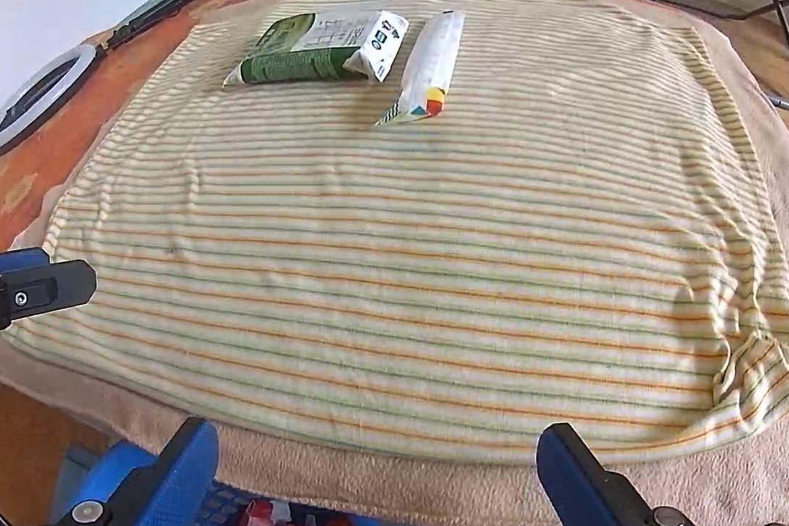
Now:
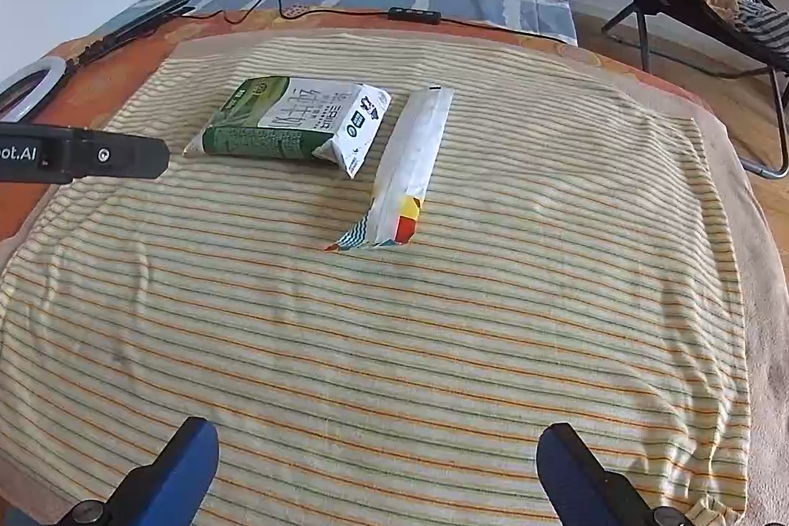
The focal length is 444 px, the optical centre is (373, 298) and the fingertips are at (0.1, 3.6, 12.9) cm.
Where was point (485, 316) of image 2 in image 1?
[516, 174]
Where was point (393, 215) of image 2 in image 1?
[421, 98]
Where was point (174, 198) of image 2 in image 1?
[219, 121]
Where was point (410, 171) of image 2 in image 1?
[433, 69]
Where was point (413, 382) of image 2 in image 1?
[455, 228]
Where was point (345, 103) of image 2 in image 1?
[368, 25]
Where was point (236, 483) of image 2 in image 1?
[288, 335]
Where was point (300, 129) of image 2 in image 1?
[329, 47]
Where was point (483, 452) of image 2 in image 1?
[529, 282]
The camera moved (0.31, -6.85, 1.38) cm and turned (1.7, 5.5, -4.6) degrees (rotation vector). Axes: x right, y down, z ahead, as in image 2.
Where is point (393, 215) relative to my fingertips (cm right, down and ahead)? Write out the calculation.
Match in image 1: (421, 98)
Lens distortion: too large to triangulate
Estimated depth ≈ 25.1 cm
Right of the camera = (x − centre x) × depth / focal length = (393 − 373) × 25.1 / 444 = 1.1 cm
Down from the camera = (y − centre y) × depth / focal length = (215 − 298) × 25.1 / 444 = -4.7 cm
From the fingertips = (right, down, depth) − fingertips = (1.1, -4.7, 25.1) − (0.1, 3.6, 12.9) = (1.0, -8.3, 12.2) cm
Between the fingers? no
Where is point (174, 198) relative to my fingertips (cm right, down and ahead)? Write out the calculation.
Match in image 1: (219, 121)
Lens distortion: too large to triangulate
Estimated depth ≈ 29.4 cm
Right of the camera ≈ -14.5 cm
Down from the camera ≈ -7.3 cm
From the fingertips = (right, down, depth) − fingertips = (-14.5, -7.3, 29.4) − (0.1, 3.6, 12.9) = (-14.6, -10.9, 16.5) cm
Between the fingers? no
